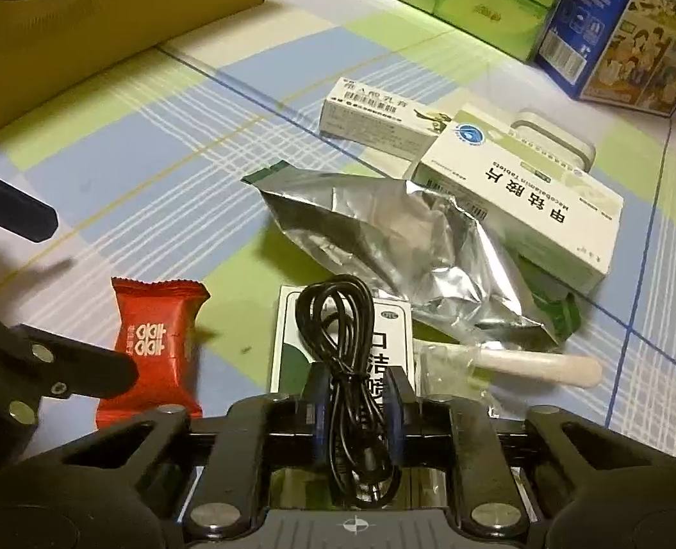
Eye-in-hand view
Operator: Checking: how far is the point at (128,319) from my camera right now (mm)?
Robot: 190 mm
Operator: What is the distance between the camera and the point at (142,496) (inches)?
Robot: 2.5 in
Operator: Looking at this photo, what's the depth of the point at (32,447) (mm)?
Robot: 164 mm
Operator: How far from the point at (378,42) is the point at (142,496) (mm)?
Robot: 472 mm
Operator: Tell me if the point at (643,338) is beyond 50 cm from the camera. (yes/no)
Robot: no
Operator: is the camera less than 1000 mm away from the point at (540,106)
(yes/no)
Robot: yes
